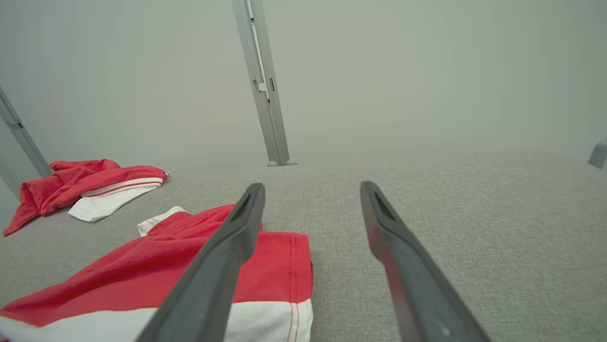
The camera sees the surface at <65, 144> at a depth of 91.8 cm.
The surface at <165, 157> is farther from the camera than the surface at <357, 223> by 58.7 cm.
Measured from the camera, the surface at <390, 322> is 19.3 cm away.
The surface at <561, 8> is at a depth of 52.6 cm.
